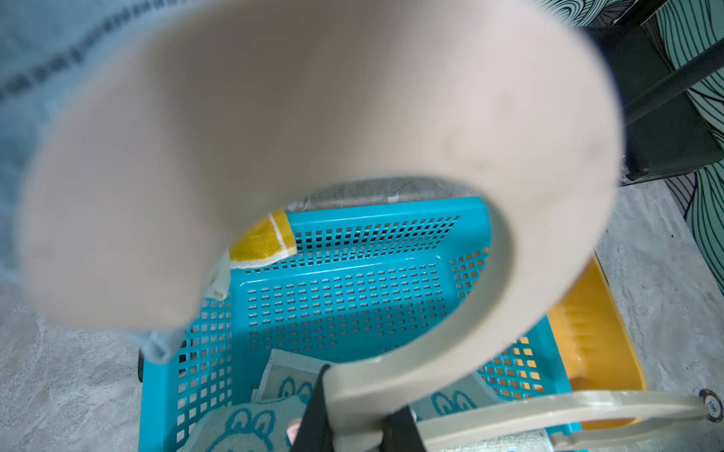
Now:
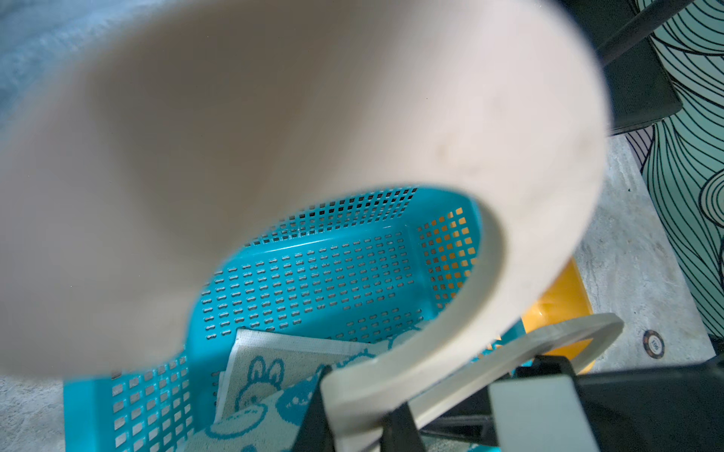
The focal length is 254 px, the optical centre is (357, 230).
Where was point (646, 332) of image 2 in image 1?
[702, 391]
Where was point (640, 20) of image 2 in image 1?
[676, 76]
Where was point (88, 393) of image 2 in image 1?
[162, 387]
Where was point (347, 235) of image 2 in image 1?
[383, 262]
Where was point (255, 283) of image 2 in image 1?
[296, 302]
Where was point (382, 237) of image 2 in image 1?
[416, 267]
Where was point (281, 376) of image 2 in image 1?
hidden
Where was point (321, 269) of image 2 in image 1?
[358, 293]
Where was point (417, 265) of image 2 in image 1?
[450, 297]
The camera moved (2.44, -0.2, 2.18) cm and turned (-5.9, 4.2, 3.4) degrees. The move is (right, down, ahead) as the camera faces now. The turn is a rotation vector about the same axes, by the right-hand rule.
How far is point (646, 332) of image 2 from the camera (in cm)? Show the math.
Same point in image 1: (702, 391)
Lens distortion: small, but non-square pixels can throw off triangulation
Depth by eye ≈ 41.3 cm
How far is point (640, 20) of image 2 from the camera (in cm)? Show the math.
Same point in image 1: (676, 76)
Lens distortion: small, but non-square pixels can throw off triangulation
Depth by eye ≈ 25.0 cm
